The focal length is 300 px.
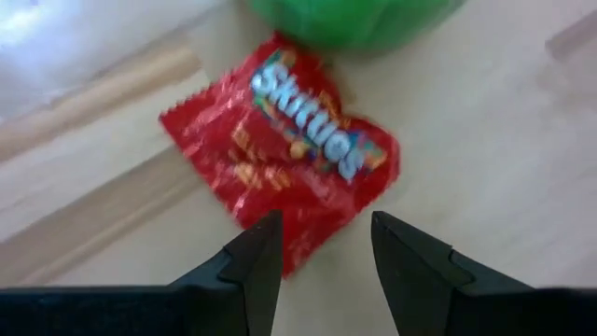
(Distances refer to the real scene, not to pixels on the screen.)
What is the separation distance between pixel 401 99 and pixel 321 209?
0.206 feet

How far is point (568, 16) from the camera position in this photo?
149mm

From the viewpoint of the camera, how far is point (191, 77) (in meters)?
0.13

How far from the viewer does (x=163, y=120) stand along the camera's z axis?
0.13m

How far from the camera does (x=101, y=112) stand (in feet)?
0.42

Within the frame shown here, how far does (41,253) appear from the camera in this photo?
0.12 m

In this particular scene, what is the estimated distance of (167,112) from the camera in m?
0.13

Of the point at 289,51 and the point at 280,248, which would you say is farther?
the point at 289,51

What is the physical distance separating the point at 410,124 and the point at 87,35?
15.0 cm

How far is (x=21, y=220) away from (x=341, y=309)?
0.13 m

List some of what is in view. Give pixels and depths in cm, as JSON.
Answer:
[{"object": "wooden desk", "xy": [493, 160], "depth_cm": 13.5}, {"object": "green bucket", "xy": [350, 19], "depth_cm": 10.1}, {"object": "red packet", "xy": [284, 153], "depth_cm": 12.2}]

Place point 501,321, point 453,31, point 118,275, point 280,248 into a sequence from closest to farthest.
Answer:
point 501,321 → point 280,248 → point 118,275 → point 453,31

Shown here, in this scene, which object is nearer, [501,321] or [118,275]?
[501,321]

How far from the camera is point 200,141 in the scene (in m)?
0.12

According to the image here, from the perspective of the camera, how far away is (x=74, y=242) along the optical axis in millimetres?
120

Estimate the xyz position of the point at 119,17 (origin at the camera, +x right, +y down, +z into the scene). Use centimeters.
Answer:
(-8.2, -7.0, 13.6)

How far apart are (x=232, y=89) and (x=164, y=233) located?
0.216 ft

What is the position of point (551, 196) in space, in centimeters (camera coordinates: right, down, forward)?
(11.2, 1.1, 13.4)
